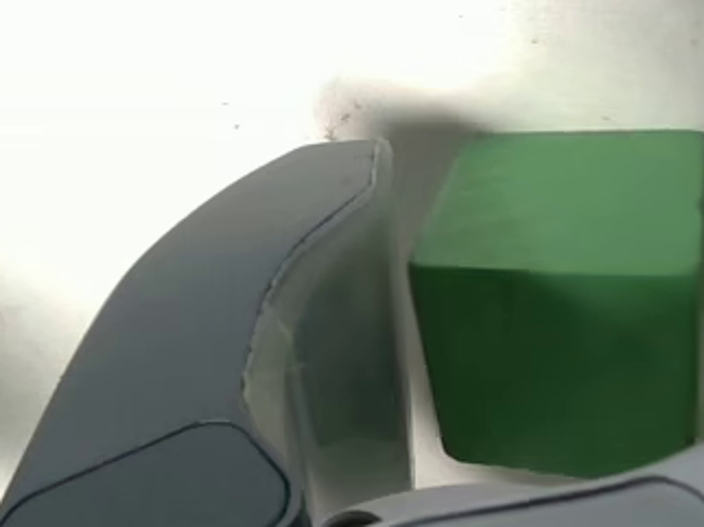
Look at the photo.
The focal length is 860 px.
Input: Does the green cube at pixel 569,300 measure wider than 0.7 inches across? (yes/no)
Output: Yes.
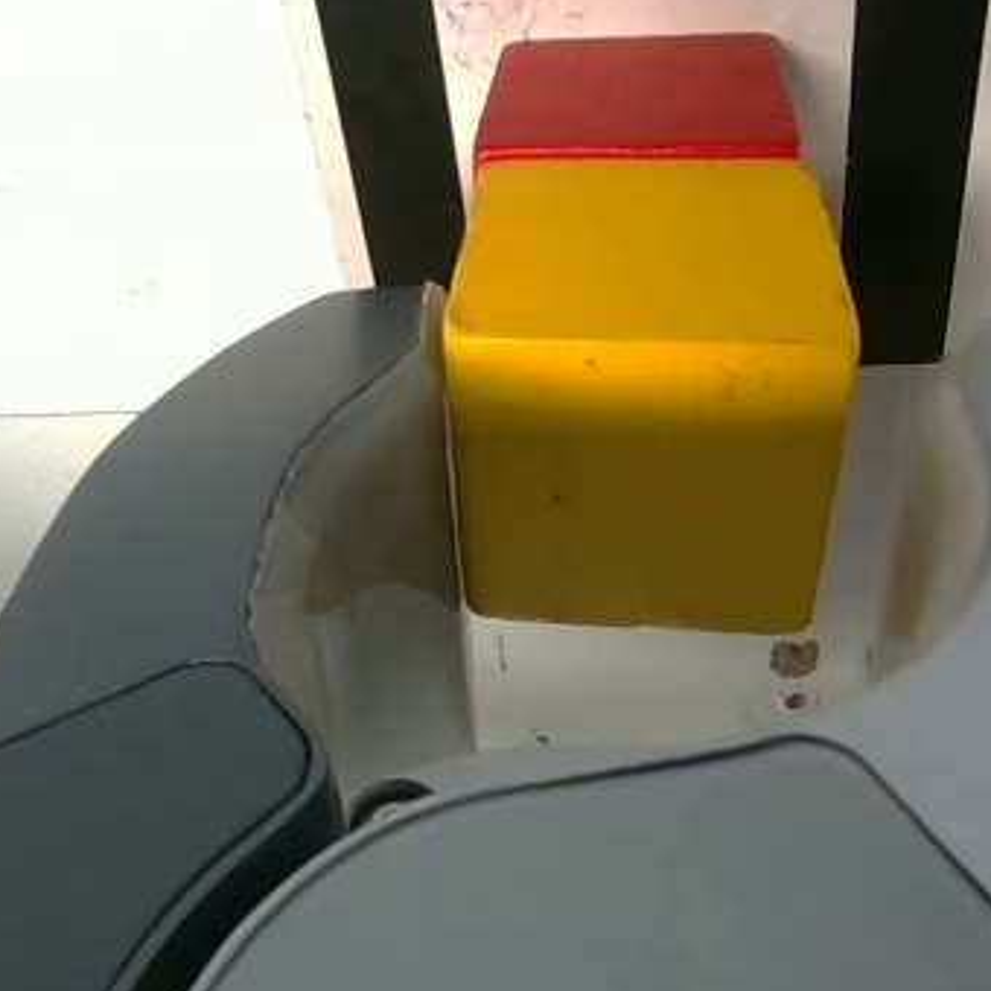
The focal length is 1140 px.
Input: Does the yellow cube at pixel 651,406 measure wider than 1 inch across? (yes/no)
Output: Yes.
